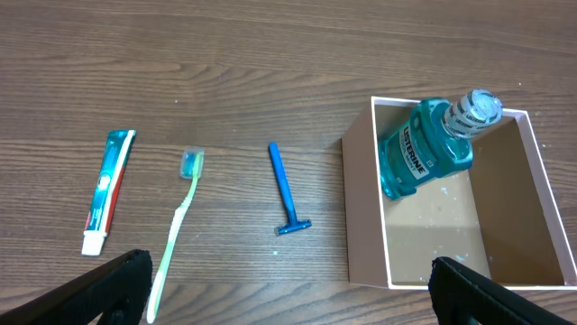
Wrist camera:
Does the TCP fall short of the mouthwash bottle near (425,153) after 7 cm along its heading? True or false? true
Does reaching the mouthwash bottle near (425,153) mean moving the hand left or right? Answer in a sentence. The answer is right.
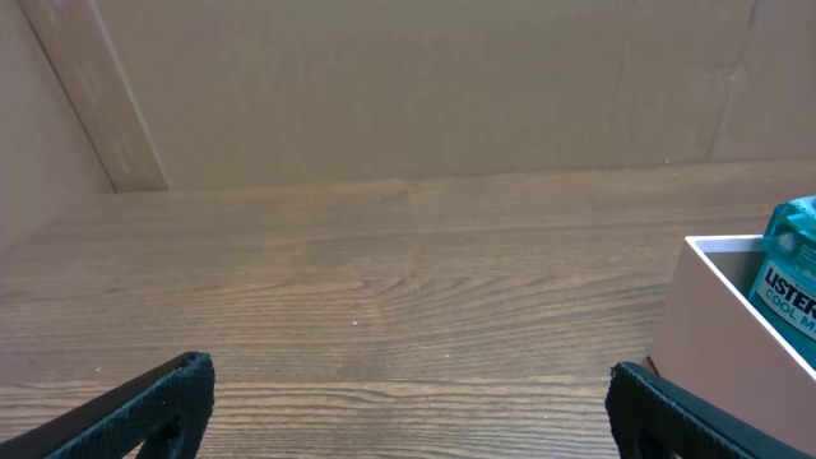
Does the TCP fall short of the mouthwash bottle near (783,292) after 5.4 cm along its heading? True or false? true
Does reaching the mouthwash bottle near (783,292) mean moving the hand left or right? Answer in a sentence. The answer is right.
